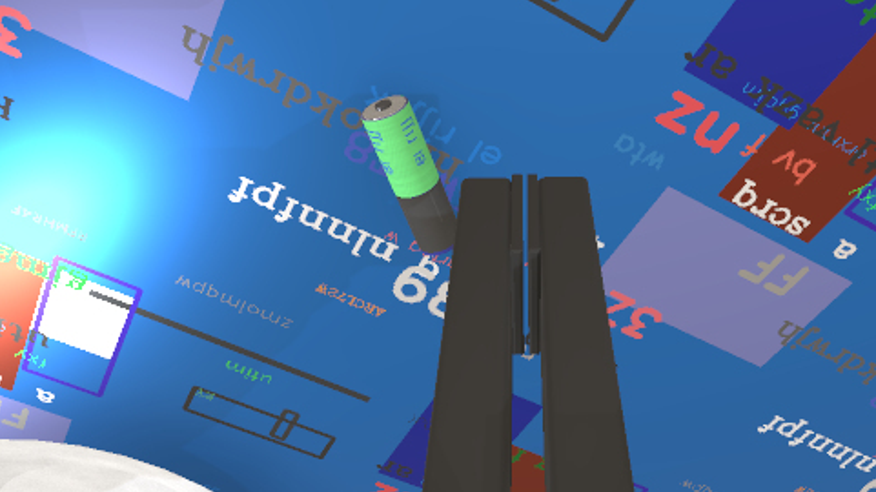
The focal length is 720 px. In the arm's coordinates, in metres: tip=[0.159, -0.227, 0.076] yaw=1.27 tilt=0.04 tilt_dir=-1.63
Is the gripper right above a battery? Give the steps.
Battery: at (412, 174)
Spot straight below the gripper: (533, 48)
Error right in the picture: about -0.035 m
Error up in the picture: about -0.034 m
Picture right, in the arm's axes = (cos(yaw), sin(yaw)) = (cos(1.27), sin(1.27)) = (0.296, 0.955)
Picture up, in the arm's axes = (-sin(yaw), cos(yaw)) = (-0.955, 0.296)
Move = error right * picture right + error up * picture up = -0.035 * (0.296, 0.955) + (-0.034) * (-0.955, 0.296) = (0.022, -0.043) m
New position = tip + move = (0.159, -0.227) + (0.022, -0.043) = (0.181, -0.270) m
Distance to move = sqrt(0.022^2 + (-0.043)^2) = 0.048 m
Lined up (within 0.02 m)? 0.048 >= 0.02, so no
